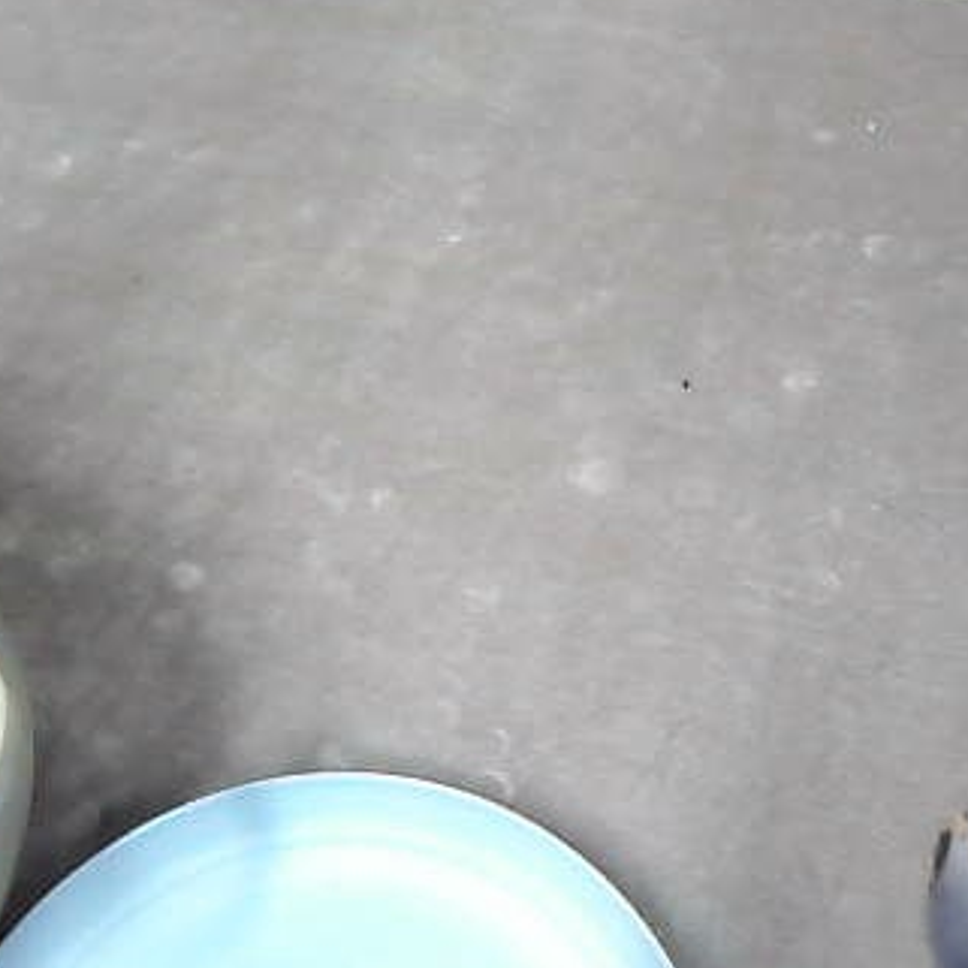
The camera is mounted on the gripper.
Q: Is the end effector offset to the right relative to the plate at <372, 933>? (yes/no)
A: Yes.
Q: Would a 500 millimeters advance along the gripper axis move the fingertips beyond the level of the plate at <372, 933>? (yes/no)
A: Yes.
